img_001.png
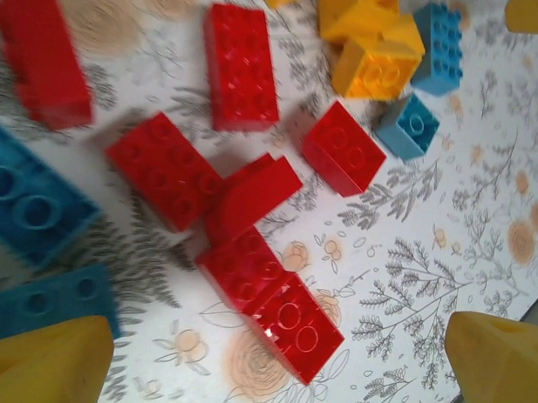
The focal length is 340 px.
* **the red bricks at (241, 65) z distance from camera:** 17.6 cm
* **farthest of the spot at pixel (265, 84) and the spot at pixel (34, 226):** the spot at pixel (265, 84)
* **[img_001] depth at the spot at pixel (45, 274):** 14.4 cm
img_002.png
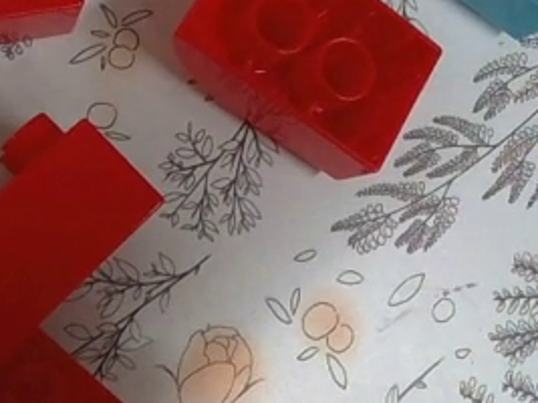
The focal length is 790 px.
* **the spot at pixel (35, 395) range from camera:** 13.4 cm
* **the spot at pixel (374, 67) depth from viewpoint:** 15.9 cm
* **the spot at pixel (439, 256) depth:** 18.7 cm
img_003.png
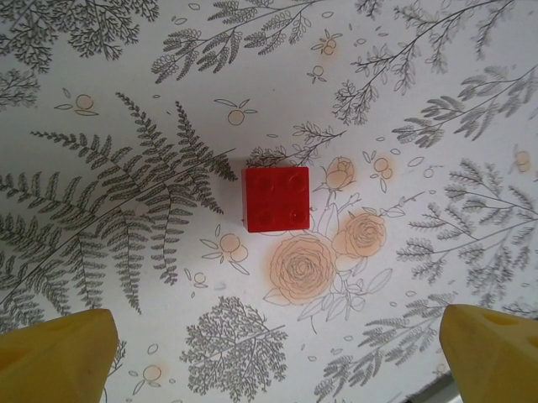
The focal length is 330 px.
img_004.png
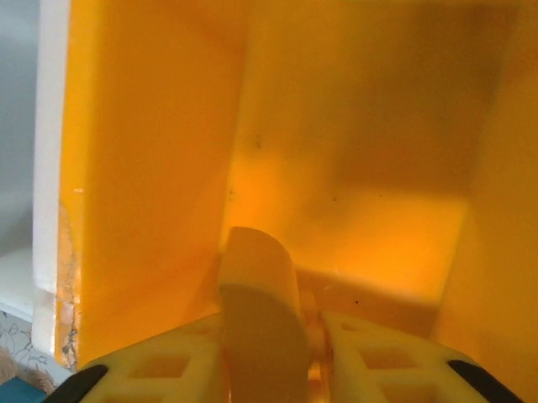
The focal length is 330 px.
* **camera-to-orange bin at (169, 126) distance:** 10.5 cm
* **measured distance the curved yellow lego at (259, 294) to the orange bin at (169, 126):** 6.4 cm
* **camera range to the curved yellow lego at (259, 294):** 6.9 cm
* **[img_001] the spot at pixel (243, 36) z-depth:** 17.9 cm
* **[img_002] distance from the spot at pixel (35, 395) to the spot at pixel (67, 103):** 5.8 cm
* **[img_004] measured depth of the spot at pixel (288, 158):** 13.9 cm
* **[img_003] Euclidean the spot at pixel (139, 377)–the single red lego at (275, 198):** 12.1 cm
